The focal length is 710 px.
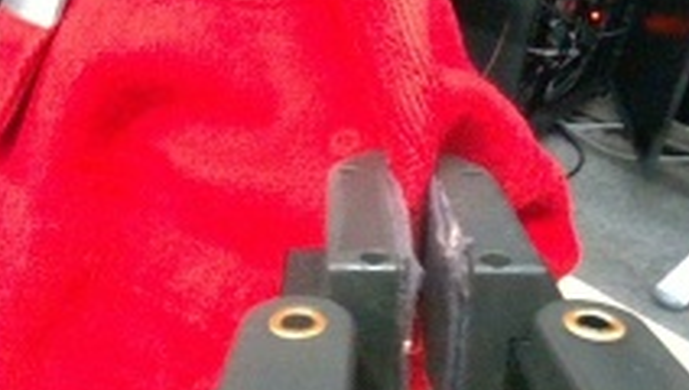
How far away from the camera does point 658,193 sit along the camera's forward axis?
1.874 metres

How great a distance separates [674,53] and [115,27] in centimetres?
178.7

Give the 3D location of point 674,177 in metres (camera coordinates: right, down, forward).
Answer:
(0.906, -0.050, 1.952)

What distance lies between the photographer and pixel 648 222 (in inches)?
69.54

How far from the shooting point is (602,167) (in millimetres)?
1968

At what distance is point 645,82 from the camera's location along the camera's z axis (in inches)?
74.09

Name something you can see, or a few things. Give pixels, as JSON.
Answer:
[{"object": "red cap", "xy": [170, 164]}]

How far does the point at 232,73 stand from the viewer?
13.3 centimetres

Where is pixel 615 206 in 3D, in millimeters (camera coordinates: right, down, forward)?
(690, 28, 1810)

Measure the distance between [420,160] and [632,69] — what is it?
6.920ft

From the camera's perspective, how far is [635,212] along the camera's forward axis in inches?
70.81

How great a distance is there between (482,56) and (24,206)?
65.73 inches

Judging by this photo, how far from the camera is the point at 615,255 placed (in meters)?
1.639

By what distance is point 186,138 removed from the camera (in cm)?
13.8
